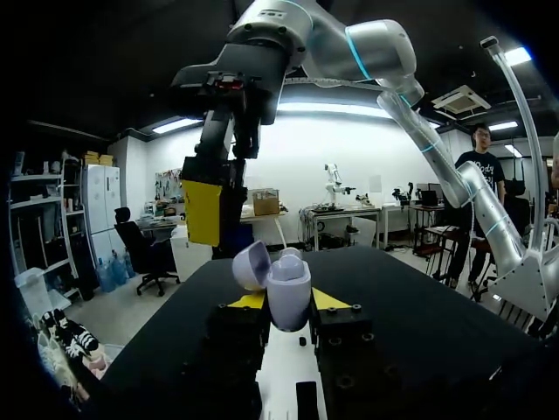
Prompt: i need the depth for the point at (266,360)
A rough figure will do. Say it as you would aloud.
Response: twenty-one centimetres

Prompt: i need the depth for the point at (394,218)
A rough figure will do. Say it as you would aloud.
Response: three hundred twenty-two centimetres

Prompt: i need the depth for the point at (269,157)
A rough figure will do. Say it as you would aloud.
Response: two hundred ninety-nine centimetres

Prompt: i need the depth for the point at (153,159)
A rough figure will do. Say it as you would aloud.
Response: two hundred eighty-seven centimetres

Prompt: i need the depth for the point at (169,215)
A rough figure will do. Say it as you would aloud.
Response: two hundred eighty-nine centimetres

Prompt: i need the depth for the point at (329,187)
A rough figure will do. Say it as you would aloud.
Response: two hundred seventy-three centimetres

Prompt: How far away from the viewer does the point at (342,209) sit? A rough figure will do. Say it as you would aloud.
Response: two hundred thirty-eight centimetres

